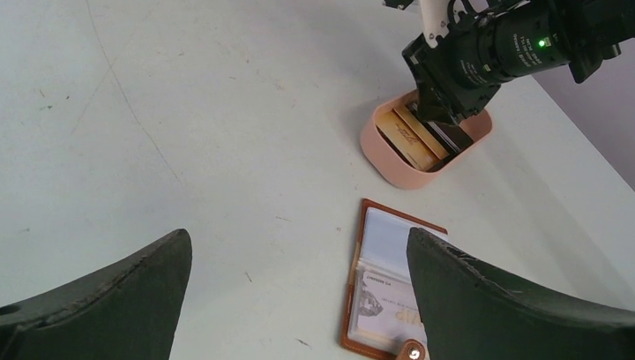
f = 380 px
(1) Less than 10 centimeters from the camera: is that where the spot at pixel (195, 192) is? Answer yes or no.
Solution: No
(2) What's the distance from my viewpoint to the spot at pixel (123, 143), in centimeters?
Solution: 35 centimeters
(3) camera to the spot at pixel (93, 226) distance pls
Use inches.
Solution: 12 inches
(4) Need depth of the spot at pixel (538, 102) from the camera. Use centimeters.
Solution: 66 centimeters
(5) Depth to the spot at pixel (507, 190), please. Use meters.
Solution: 0.51 meters
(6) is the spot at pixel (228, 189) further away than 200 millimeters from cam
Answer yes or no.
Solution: Yes
